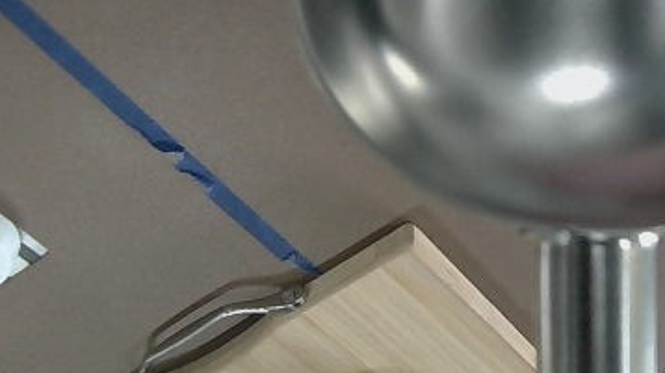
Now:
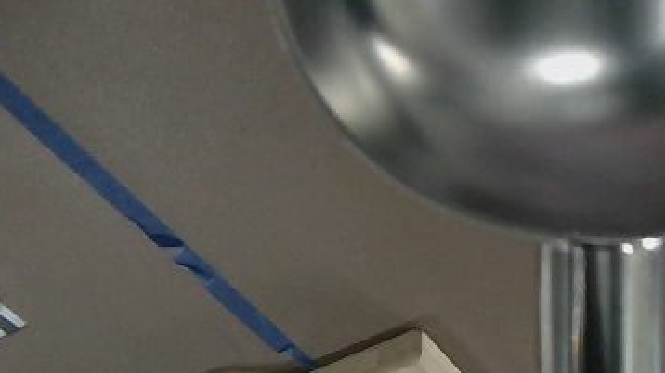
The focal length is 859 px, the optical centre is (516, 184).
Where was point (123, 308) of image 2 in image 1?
[135, 225]
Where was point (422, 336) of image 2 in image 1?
[415, 229]
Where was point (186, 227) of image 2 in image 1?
[186, 132]
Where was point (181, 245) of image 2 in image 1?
[181, 151]
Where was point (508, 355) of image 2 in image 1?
[497, 244]
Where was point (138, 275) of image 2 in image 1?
[145, 187]
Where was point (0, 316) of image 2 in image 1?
[23, 244]
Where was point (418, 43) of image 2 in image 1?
moved
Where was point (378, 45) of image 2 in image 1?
moved
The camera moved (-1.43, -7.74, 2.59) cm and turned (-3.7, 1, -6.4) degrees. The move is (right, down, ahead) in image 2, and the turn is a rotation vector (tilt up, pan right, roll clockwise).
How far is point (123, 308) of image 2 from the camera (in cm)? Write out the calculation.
In image 1: (135, 225)
Lens distortion: small
With the camera's turn undone = (135, 225) rotated by (3.7, -1, 6.4) degrees = (118, 126)
Shift in y = 126 - 308 = -182 px
Pixels from centre = 126 - 184 = -58 px
Depth = (focal length · move down - pixels from centre · move ahead) / shift = (859 · (-7.74) - (-58) · 2.59) / (-182) = (-6648.66 - (-150.22)) / (-182) = -6498.44 / (-182) = 35.7 cm
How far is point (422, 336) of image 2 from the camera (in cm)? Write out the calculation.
In image 1: (415, 229)
Lens distortion: small
With the camera's turn undone = (415, 229) rotated by (3.7, -1, 6.4) degrees = (399, 161)
Shift in y = 161 - 336 = -175 px
Pixels from centre = 161 - 184 = -23 px
Depth = (focal length · move down - pixels from centre · move ahead) / shift = (859 · (-7.74) - (-23) · 2.59) / (-175) = (-6648.66 - (-59.57)) / (-175) = -6589.09 / (-175) = 37.7 cm
